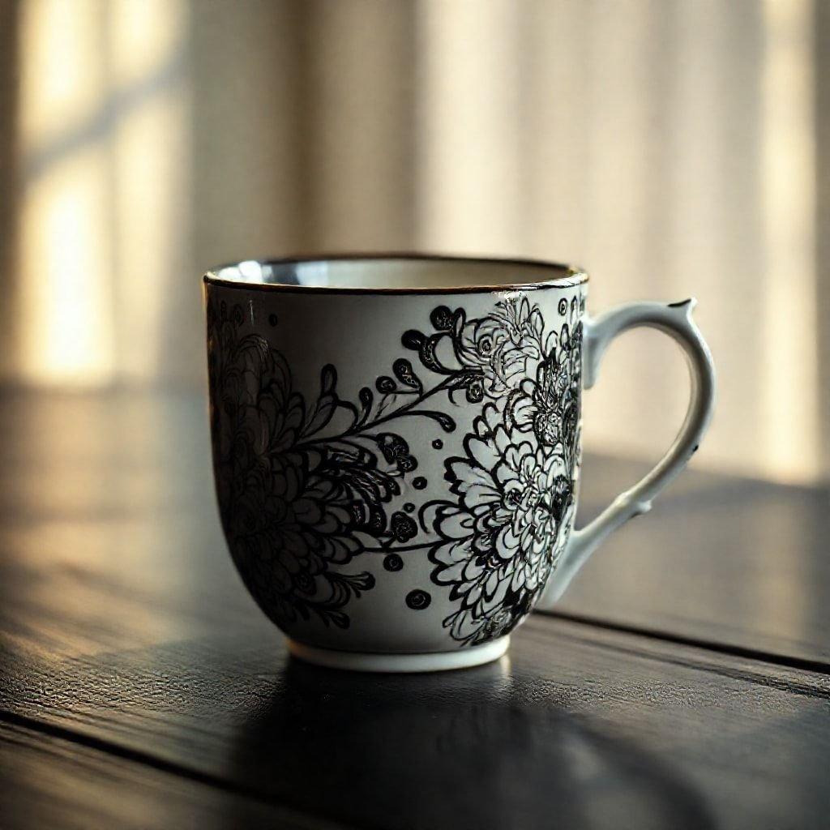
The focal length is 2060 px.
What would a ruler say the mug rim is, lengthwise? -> 8.7 cm.
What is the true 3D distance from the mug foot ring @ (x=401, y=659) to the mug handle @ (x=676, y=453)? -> Looks like 7.7 cm.
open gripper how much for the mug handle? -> Looks like 2.8 cm.
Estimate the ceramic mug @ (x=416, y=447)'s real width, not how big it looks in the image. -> Just about 10.9 cm.
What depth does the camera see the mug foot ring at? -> About 44.6 cm.
